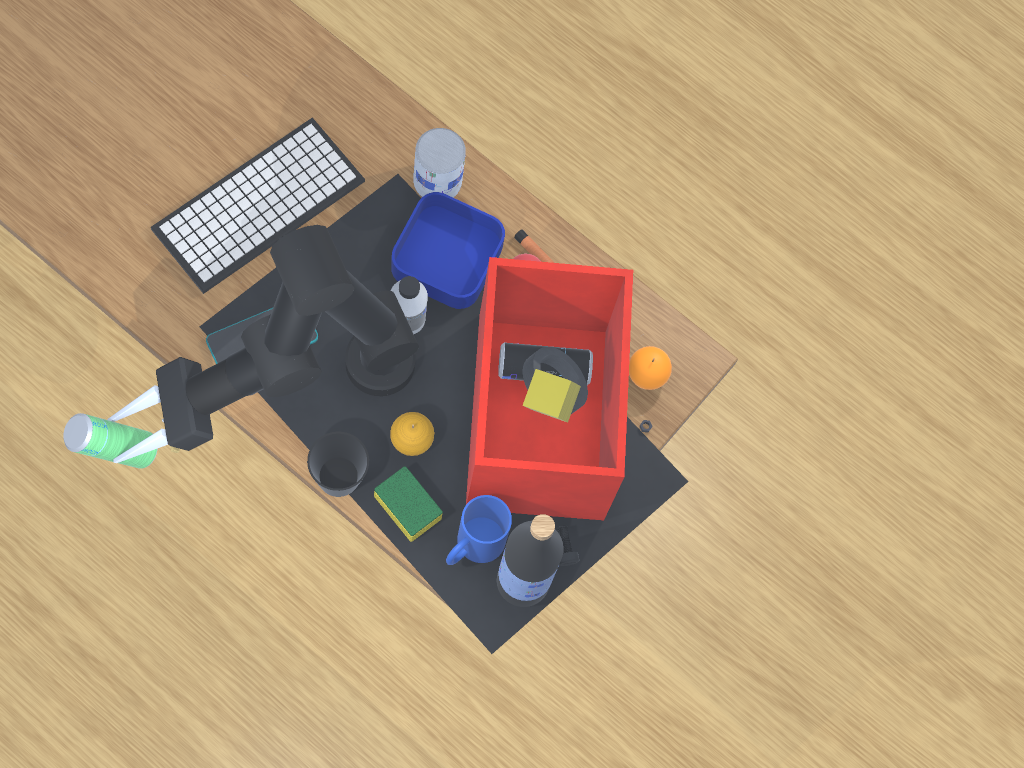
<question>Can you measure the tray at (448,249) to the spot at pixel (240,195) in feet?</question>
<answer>1.1ft</answer>
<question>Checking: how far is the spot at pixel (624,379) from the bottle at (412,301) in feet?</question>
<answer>1.1ft</answer>
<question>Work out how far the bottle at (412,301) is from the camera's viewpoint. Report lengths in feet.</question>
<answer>8.9ft</answer>
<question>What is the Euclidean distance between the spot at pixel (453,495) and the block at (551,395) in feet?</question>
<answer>0.8ft</answer>
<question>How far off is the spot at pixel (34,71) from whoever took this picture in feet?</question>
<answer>9.6ft</answer>
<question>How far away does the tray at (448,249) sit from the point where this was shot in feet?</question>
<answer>9.4ft</answer>
